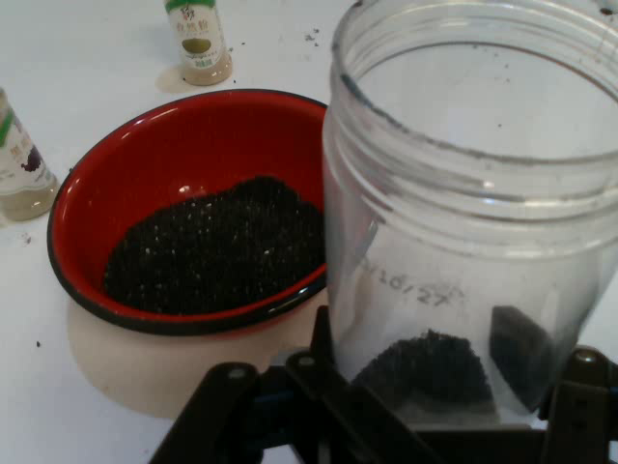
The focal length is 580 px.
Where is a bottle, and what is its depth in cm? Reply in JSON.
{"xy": [194, 18], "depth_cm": 39.6}
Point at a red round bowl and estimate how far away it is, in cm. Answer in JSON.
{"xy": [198, 145], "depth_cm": 33.1}
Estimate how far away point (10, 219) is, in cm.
36.4
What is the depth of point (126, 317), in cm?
23.3
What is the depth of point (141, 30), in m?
0.502
